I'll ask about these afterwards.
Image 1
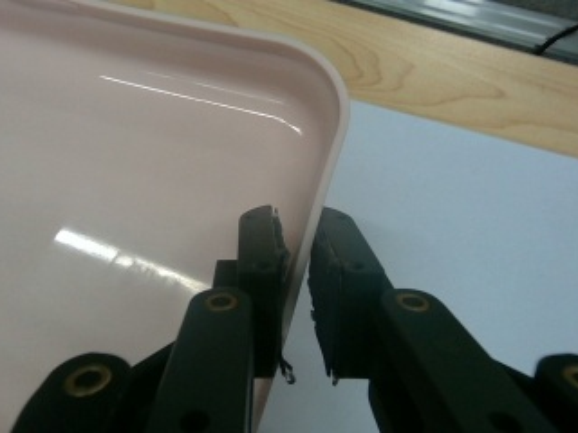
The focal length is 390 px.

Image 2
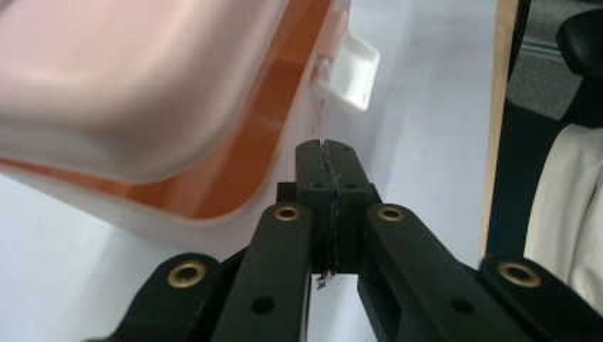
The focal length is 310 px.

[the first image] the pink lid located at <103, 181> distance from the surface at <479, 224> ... 18 cm
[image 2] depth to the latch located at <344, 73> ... 17 cm
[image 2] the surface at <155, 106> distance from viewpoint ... 7 cm
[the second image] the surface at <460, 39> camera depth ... 32 cm
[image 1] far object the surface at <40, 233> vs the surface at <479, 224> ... the surface at <479, 224>
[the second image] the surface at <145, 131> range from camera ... 7 cm
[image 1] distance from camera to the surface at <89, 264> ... 17 cm
